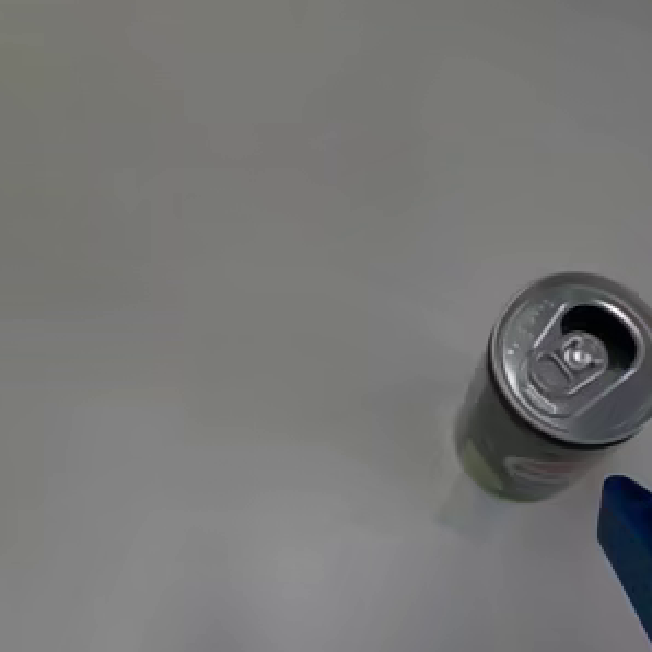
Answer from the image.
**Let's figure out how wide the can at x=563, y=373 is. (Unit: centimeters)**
about 4.6 cm

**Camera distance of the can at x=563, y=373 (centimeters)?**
about 24.8 cm

